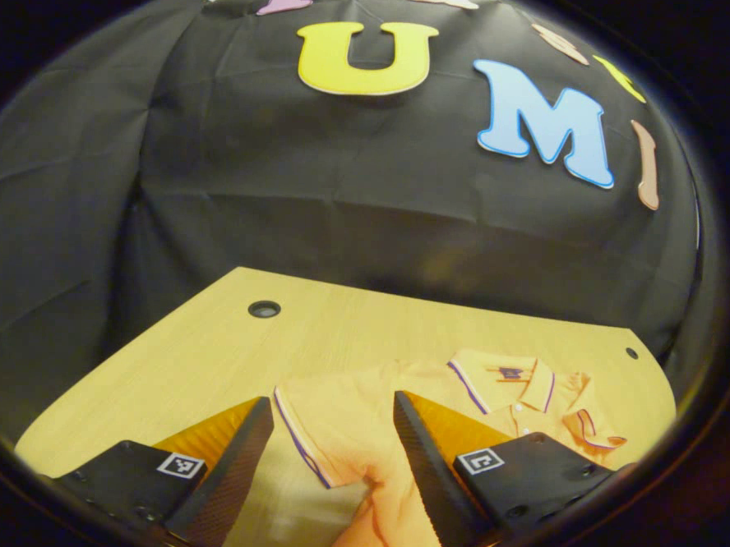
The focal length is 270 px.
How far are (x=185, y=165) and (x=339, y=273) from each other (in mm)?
556

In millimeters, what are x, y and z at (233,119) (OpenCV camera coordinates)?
(-317, -453, 498)

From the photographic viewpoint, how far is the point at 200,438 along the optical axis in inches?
2.93

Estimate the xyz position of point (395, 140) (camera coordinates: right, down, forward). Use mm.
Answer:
(74, -319, 489)

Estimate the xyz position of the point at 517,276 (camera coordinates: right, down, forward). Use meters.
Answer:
(0.346, 0.005, 0.523)

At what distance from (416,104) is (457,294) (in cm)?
48.4

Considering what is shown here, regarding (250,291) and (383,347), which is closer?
(383,347)

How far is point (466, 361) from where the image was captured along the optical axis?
13.09 inches

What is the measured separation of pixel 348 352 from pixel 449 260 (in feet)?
1.056

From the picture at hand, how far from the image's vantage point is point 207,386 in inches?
9.07

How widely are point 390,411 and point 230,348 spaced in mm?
222

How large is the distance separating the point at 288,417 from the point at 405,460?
12.7 centimetres

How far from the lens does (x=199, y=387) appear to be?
22.5cm

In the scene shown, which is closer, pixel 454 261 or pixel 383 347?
pixel 383 347

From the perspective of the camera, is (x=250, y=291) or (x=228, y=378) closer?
(x=228, y=378)

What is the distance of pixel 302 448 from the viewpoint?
18.7 cm

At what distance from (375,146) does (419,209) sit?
0.583ft

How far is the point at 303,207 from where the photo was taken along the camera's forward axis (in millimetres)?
553

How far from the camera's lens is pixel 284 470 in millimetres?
158

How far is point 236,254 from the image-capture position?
0.608 metres

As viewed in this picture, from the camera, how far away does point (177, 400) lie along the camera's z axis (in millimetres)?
195

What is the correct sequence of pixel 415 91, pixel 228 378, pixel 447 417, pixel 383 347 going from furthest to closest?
pixel 415 91 > pixel 383 347 > pixel 228 378 > pixel 447 417

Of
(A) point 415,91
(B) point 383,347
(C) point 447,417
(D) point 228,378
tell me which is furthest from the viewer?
(A) point 415,91
